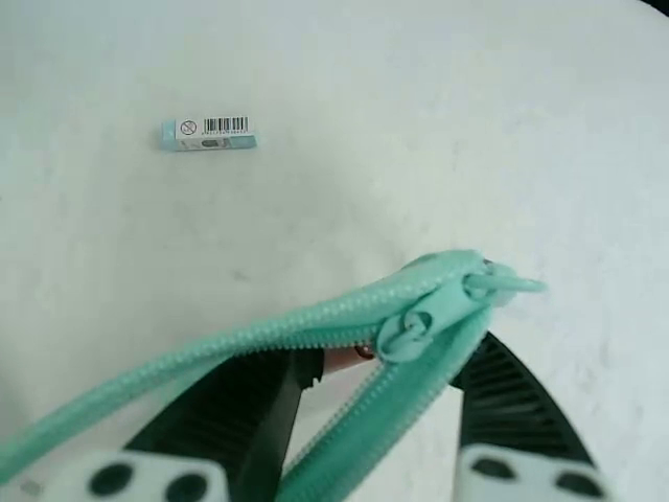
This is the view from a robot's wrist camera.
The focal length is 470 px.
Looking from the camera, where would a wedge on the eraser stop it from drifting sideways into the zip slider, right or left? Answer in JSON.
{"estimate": "right"}
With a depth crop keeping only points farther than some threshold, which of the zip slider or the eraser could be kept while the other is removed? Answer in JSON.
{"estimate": "the eraser"}
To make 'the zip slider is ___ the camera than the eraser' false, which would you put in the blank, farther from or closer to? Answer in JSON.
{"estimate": "farther from"}
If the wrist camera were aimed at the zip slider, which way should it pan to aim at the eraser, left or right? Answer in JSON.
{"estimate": "left"}
